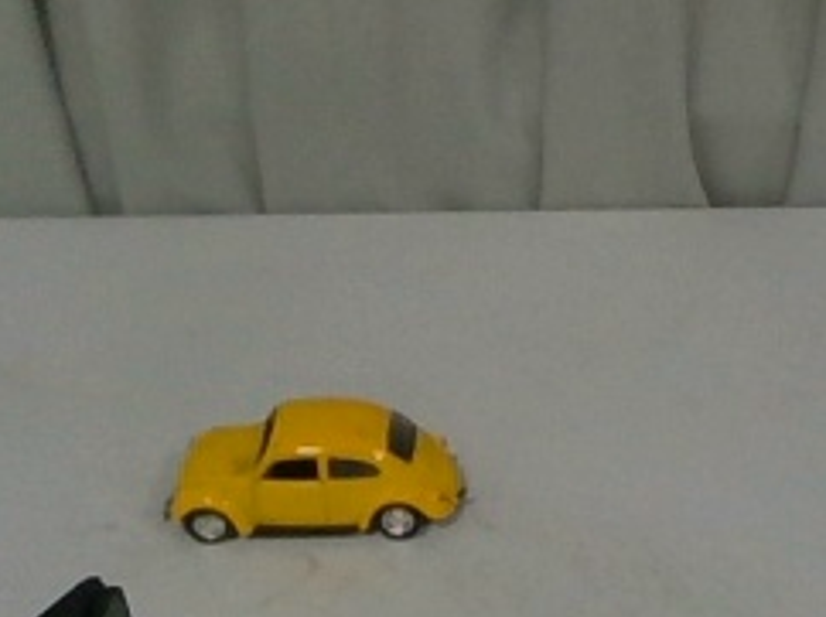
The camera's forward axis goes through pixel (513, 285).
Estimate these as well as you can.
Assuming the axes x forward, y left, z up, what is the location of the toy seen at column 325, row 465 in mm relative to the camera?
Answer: (466, 64, -62)
